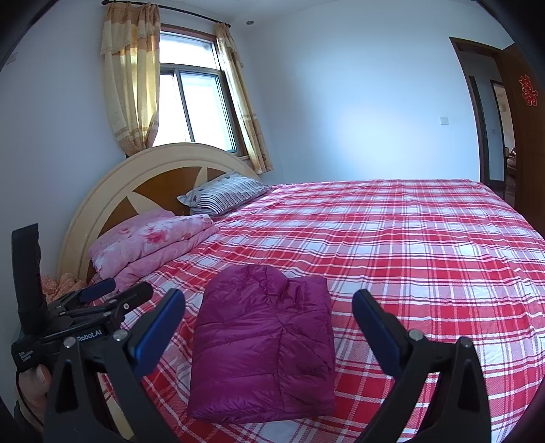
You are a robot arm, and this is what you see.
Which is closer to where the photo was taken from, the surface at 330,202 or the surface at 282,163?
the surface at 330,202
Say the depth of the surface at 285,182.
2394 mm
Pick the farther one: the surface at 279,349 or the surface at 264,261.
the surface at 264,261
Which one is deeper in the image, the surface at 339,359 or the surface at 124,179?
the surface at 124,179
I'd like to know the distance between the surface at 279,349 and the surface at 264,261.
325 mm
